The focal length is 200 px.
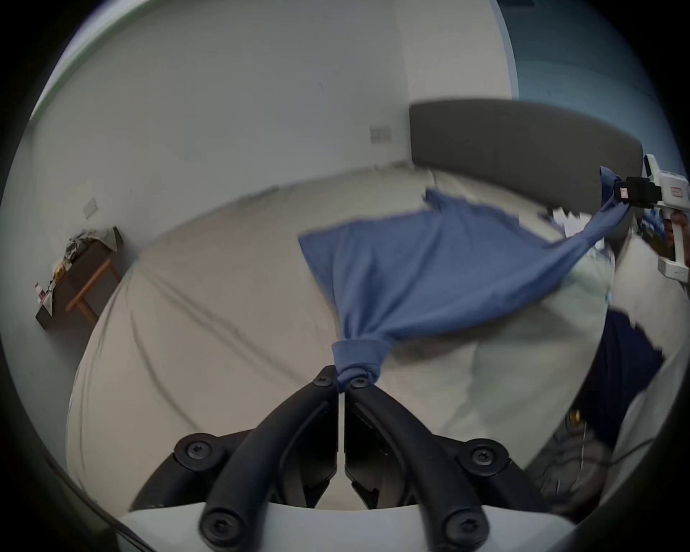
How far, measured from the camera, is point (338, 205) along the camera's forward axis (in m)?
0.765

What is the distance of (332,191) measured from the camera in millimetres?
936

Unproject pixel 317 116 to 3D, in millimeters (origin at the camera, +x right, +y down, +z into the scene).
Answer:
(-178, -1022, 1029)

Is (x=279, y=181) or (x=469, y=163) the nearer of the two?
(x=469, y=163)

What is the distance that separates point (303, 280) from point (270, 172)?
3.477 feet

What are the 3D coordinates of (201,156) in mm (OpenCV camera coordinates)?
(-874, -733, 895)

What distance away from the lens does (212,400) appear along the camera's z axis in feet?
0.741

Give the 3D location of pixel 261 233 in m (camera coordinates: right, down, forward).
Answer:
(-0.285, -0.150, 0.651)

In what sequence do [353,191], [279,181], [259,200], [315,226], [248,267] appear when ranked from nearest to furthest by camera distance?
[248,267] → [315,226] → [353,191] → [259,200] → [279,181]

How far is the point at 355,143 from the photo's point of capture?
122.0 cm

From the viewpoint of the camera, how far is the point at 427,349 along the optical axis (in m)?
0.263

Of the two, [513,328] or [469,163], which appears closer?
[513,328]

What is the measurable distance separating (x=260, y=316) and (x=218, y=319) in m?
0.100

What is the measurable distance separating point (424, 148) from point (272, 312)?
1.460 meters

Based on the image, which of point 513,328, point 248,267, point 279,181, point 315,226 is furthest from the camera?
point 279,181

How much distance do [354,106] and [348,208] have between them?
3.127 feet

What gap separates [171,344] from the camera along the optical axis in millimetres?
310

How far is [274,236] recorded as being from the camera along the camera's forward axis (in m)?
0.617

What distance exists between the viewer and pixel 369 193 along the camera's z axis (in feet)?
2.765

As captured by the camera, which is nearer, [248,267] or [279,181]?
[248,267]

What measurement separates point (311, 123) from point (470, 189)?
1017 mm

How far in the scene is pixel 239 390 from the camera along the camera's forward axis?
240 millimetres

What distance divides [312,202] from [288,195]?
252mm
